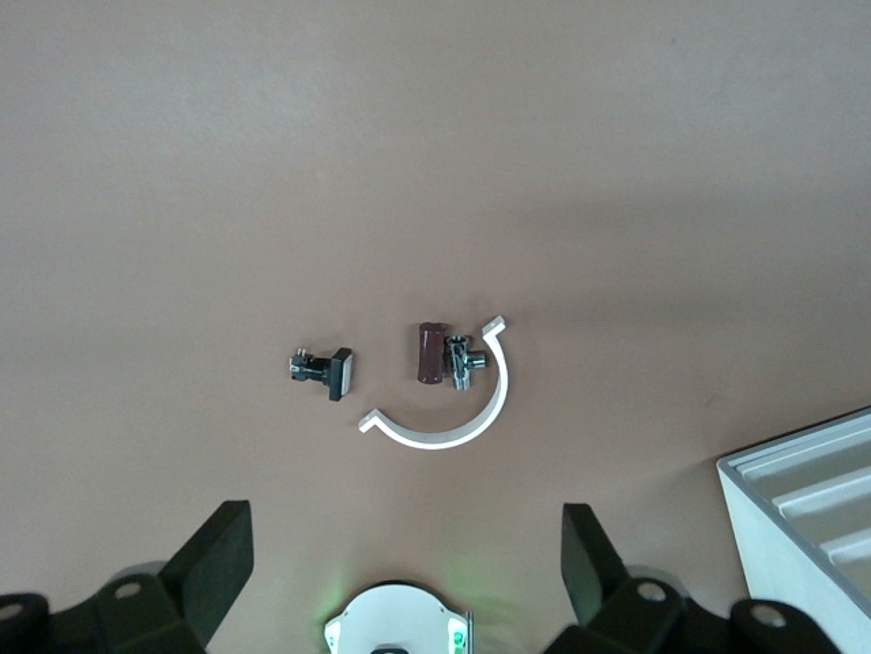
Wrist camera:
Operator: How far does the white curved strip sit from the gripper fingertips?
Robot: 440 millimeters in a straight line.
